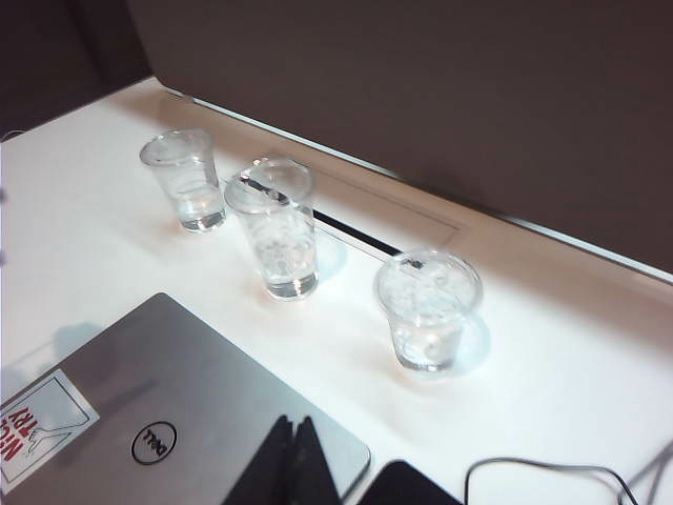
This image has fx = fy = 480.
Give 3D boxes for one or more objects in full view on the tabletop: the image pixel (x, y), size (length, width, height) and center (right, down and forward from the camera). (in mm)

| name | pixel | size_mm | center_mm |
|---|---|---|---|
| clear plastic cup | [427, 297] | [87, 82, 110] | [86, 68, 459] |

